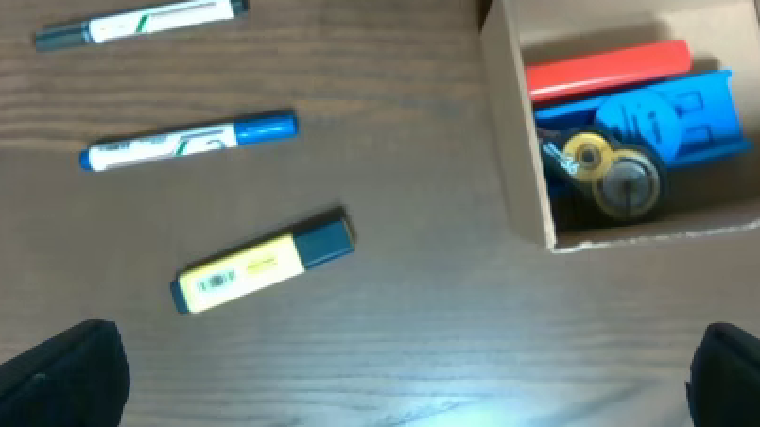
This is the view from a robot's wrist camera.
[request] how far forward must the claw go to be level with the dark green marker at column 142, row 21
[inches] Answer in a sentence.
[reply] Along the tool axis, the dark green marker at column 142, row 21 sits beyond the tool tip by 13in.
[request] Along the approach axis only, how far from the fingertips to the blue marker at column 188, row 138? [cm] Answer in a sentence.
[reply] Only counting the approach direction, the blue marker at column 188, row 138 is forward of the fingertip plane by 28cm.
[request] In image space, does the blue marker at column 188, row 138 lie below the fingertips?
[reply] No.
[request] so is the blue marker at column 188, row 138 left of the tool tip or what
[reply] yes
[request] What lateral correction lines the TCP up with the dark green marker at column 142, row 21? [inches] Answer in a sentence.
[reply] The side-to-side move that centers the gripper on the dark green marker at column 142, row 21 is 7in left.
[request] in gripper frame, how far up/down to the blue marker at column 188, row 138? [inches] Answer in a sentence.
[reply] In the gripper's frame, the vertical correction needed to align with the blue marker at column 188, row 138 is 4in down.
